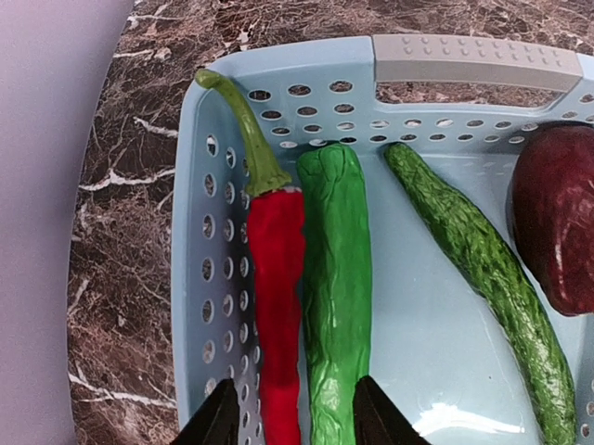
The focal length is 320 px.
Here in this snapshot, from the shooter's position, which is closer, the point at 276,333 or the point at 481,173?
the point at 276,333

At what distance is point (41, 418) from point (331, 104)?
34.4cm

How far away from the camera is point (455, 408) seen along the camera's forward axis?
0.457ft

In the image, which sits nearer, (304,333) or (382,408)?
(382,408)

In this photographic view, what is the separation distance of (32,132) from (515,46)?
0.30 meters

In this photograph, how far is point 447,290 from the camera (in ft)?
0.48

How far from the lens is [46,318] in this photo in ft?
0.68

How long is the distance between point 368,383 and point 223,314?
0.196 feet

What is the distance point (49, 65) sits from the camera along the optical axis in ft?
0.63

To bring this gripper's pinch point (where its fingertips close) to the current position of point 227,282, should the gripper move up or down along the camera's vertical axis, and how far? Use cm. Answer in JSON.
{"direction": "up", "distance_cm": 3.1}

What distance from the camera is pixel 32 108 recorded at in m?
0.19

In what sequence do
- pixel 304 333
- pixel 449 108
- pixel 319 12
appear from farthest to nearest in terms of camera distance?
1. pixel 319 12
2. pixel 304 333
3. pixel 449 108

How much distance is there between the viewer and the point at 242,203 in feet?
0.44

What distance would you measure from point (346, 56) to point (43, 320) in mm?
286

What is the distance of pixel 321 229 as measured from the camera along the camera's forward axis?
0.14m

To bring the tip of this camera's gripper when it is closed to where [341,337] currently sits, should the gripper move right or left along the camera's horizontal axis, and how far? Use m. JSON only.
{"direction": "right", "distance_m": 0.021}

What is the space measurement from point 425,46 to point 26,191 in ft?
0.91

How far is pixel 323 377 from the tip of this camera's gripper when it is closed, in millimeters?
45

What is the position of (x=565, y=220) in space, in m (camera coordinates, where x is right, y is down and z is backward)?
(0.101, -0.001, -0.086)

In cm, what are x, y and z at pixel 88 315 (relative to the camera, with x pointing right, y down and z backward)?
(-15.3, 7.0, -20.3)

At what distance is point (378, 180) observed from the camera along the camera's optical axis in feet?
0.52

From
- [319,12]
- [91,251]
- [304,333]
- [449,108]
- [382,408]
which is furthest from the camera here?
[91,251]

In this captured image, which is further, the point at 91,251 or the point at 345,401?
the point at 91,251

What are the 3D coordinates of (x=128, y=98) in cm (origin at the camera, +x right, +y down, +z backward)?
(-12.4, -9.7, -21.2)

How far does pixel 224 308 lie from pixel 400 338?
9.3 cm

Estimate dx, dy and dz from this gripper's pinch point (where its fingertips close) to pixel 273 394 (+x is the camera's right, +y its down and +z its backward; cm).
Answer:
(-1.0, 2.3, -3.8)

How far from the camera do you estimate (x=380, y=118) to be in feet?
0.41
